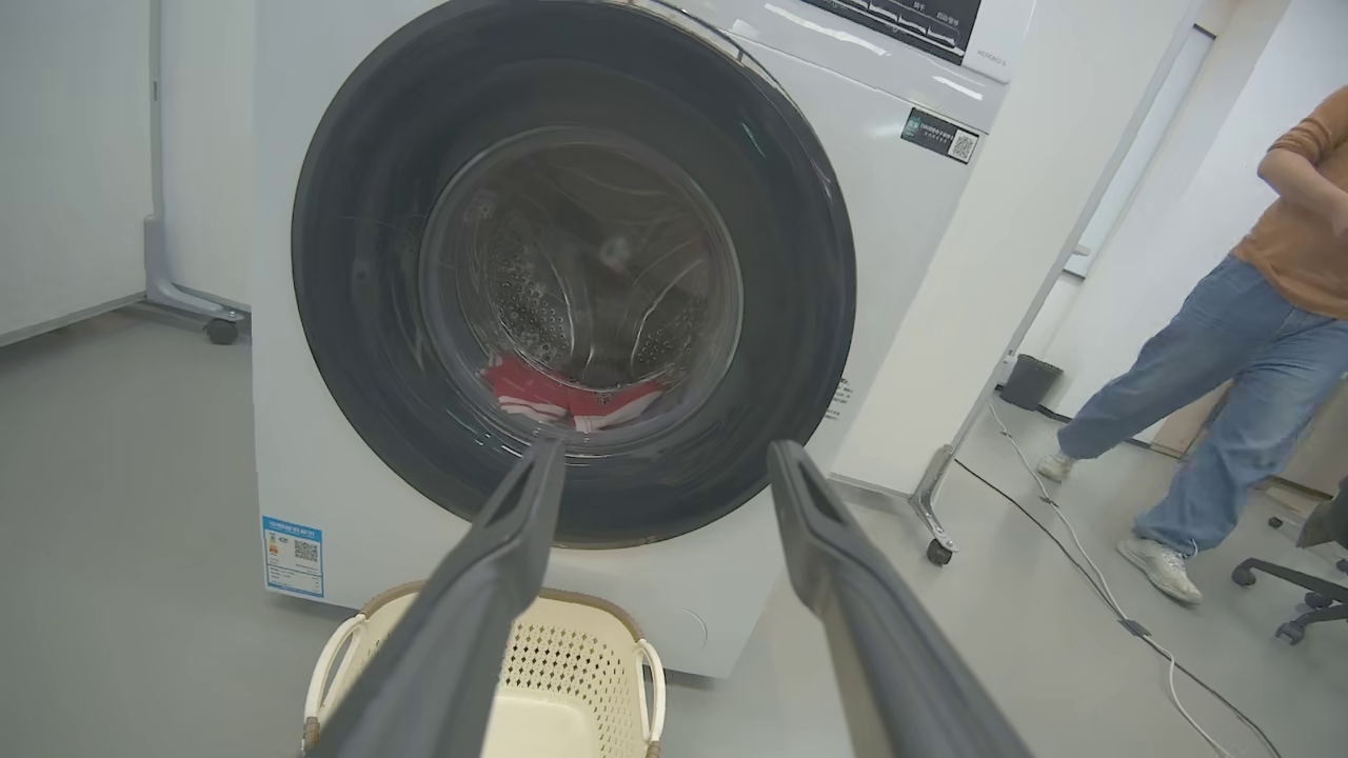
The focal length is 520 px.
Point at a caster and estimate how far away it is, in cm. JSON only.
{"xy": [938, 554], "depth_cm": 118.3}
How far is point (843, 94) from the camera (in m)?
0.398
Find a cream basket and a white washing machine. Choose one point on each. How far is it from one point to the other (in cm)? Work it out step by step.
Cream basket: pixel (569, 709), depth ≈ 59.8 cm
White washing machine: pixel (606, 198), depth ≈ 47.3 cm
Offset across the image ≈ 54.9 cm
Depth offset = 59.8 - 47.3 = 12.5 cm
Straight-line distance = sqrt(offset across the image^2 + depth offset^2) = sqrt(54.9^2 + 12.5^2) = 56.3 cm
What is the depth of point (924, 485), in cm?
128.9
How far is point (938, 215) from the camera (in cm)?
43.7
